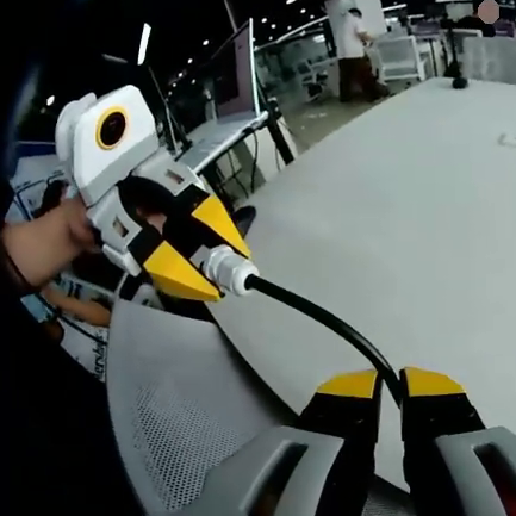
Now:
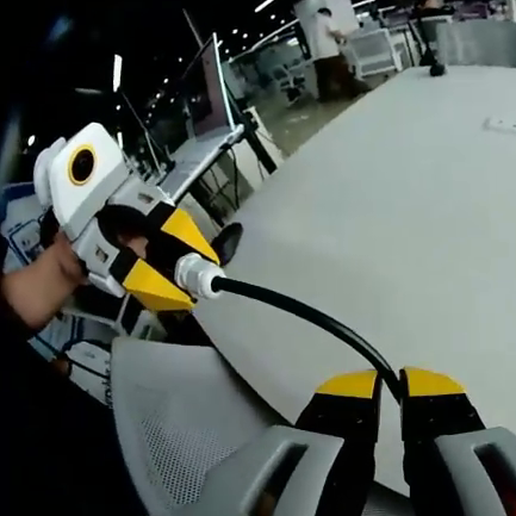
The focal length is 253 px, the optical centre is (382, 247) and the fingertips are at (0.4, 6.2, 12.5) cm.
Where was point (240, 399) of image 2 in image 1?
[239, 377]
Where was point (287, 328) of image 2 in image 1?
[293, 322]
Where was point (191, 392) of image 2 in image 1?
[190, 365]
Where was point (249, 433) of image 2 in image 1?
[248, 417]
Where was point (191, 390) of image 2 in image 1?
[190, 363]
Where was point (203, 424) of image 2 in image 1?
[201, 405]
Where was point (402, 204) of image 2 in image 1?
[414, 206]
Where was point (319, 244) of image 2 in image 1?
[332, 236]
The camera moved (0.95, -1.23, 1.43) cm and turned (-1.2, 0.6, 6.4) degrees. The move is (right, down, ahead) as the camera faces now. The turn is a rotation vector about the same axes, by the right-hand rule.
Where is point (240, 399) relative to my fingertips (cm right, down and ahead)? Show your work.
Match in image 1: (239, 377)
Lens distortion: too large to triangulate
Depth ≈ 23.3 cm
Right of the camera ≈ -17.6 cm
Down from the camera ≈ 18.9 cm
Offset = (right, down, depth) - fingertips = (-17.6, 18.9, 23.3) - (0.4, 6.2, 12.5) = (-18.0, 12.7, 10.8) cm
Is that point where the fingertips would close? no
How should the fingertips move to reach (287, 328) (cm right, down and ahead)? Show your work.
Match in image 1: (293, 322)
Lens distortion: too large to triangulate
Depth ≈ 28.0 cm
Right of the camera ≈ -11.5 cm
Down from the camera ≈ 9.9 cm
Offset = (right, down, depth) - fingertips = (-11.5, 9.9, 28.0) - (0.4, 6.2, 12.5) = (-11.9, 3.7, 15.5) cm
Is that point where the fingertips would close? no
